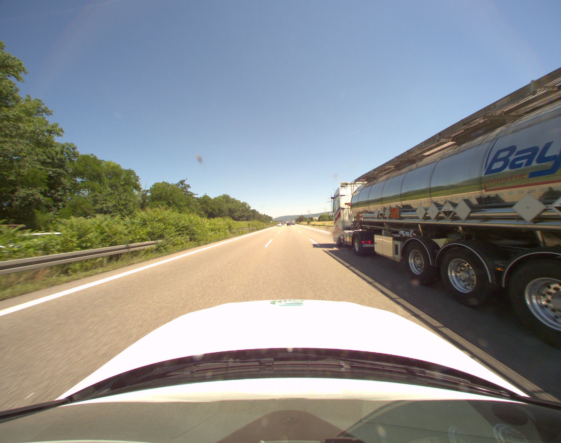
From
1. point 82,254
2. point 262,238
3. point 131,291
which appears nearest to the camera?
point 131,291

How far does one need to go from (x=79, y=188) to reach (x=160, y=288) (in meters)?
49.3

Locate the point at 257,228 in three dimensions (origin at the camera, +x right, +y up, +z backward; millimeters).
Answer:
(-5629, -1605, -43445)

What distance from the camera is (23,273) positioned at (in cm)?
560

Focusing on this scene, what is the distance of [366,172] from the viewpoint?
29.2 feet

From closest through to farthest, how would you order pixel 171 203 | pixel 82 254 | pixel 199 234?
pixel 82 254
pixel 199 234
pixel 171 203

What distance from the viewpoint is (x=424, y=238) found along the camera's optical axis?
19.2 ft

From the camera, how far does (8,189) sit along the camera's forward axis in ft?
85.4

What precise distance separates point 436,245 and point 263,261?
5.66 metres

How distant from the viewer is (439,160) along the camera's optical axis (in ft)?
15.3

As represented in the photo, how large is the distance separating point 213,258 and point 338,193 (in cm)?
802

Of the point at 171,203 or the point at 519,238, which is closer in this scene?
the point at 519,238

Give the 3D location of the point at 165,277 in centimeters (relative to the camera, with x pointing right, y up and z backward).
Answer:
(-341, -163, -601)

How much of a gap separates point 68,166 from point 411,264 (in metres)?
48.1

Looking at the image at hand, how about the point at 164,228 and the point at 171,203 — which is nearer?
the point at 164,228

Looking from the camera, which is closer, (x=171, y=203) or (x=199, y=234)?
(x=199, y=234)

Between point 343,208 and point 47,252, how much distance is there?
11.9 metres

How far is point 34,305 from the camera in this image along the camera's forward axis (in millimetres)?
4088

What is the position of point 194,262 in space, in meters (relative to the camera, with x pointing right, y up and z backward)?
(-3.63, -1.67, -8.52)

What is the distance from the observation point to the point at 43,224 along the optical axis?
2674 centimetres

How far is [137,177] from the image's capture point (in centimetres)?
5029

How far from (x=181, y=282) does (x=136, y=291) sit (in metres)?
1.02

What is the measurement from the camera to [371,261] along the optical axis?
8.01 metres
